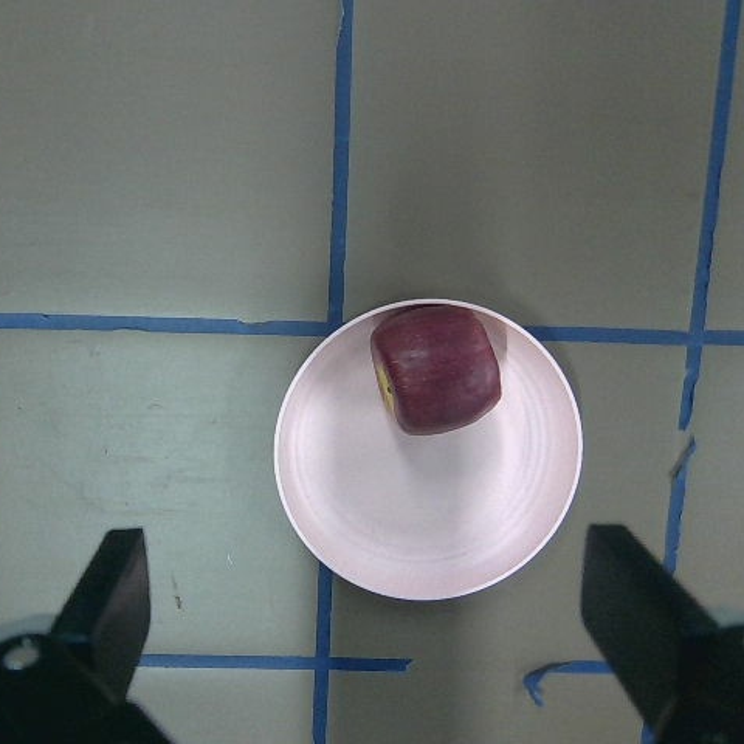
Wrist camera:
**Relative to my fingertips, how far to the side is the apple at (434, 360)? Report lengths in centimetres. Use a full sentence.**
The left/right displacement of the apple at (434, 360) relative to the tool tip is 5.2 cm right.

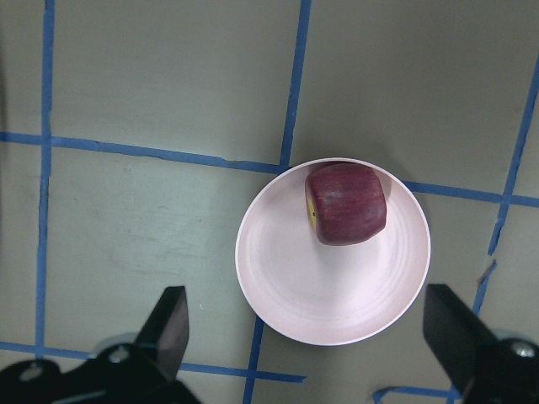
**Relative to my fingertips, how far to the side is the apple at (347, 209)? Report lengths in centimetres. Use a full sentence.**
The left/right displacement of the apple at (347, 209) relative to the tool tip is 4.5 cm right.

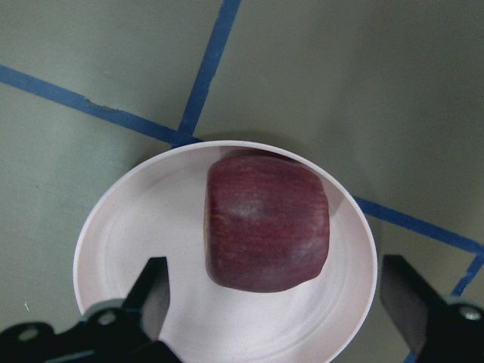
**Relative to my fingertips, how far to the side is the apple at (268, 215)? Report lengths in centimetres. Use a full sentence.**
The left/right displacement of the apple at (268, 215) relative to the tool tip is 0.2 cm left.

